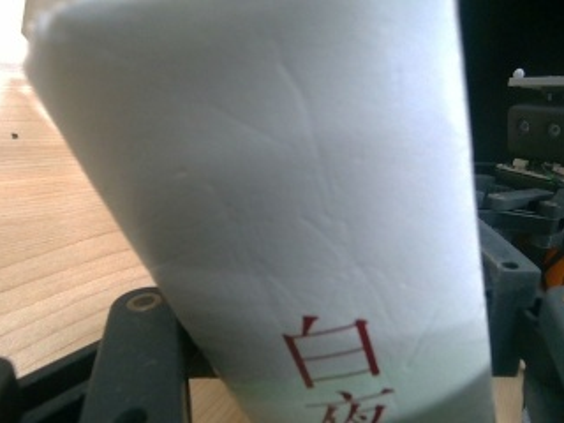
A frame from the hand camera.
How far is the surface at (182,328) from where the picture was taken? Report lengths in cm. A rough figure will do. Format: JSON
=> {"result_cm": 7}
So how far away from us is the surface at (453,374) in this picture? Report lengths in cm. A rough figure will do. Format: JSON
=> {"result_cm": 7}
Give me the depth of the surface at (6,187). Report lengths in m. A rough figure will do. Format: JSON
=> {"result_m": 0.20}
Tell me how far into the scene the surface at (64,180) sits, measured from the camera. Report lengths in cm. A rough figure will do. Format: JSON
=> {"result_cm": 22}
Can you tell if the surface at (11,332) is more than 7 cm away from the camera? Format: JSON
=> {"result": true}
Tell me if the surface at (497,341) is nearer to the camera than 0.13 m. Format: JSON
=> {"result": true}
